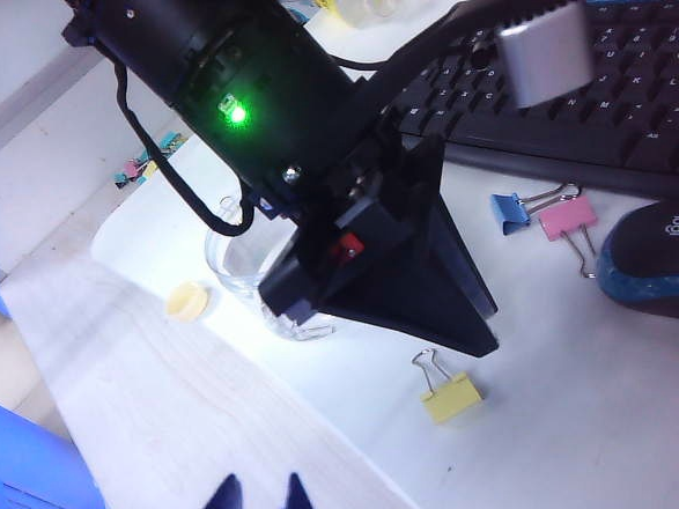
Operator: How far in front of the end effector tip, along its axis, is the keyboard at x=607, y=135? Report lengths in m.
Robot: 0.231
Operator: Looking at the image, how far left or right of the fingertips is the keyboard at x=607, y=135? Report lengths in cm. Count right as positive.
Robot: 16.6
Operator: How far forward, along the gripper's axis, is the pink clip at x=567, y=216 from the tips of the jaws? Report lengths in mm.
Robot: 208
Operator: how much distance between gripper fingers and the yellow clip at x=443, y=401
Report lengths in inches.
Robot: 7.1
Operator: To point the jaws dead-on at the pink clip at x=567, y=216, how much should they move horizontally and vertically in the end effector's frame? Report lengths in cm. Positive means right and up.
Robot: [14.4, -4.4]
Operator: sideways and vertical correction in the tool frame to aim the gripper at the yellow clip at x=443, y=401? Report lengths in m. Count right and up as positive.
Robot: [0.069, -0.107]
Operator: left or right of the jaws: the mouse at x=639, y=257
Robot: right
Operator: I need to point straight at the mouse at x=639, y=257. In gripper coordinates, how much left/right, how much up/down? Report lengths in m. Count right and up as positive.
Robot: [0.148, -0.033]
